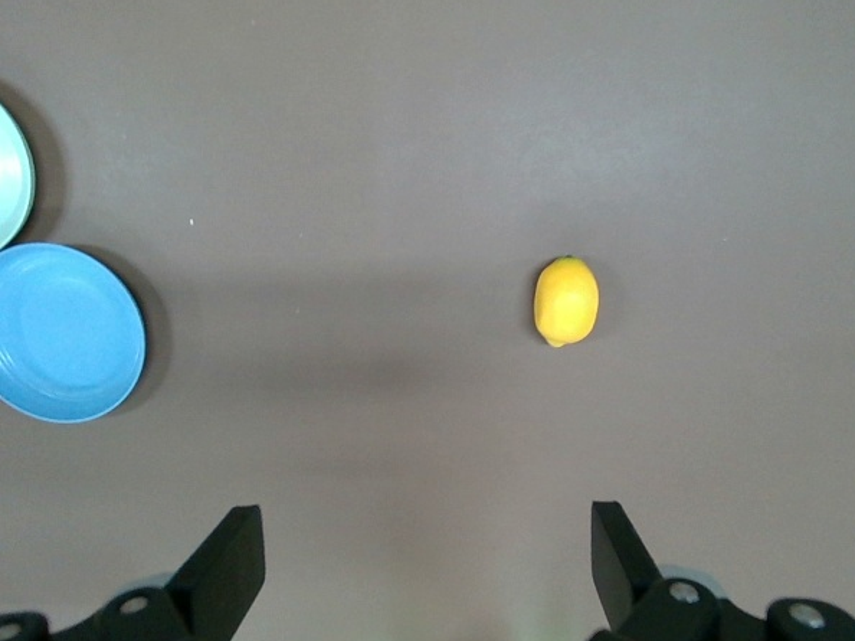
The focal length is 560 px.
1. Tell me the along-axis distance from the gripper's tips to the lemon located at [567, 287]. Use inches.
14.7 inches
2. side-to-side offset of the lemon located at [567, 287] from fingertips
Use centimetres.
right 11.3 centimetres
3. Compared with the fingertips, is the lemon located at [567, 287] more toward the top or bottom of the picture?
top
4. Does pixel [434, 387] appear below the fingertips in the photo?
no
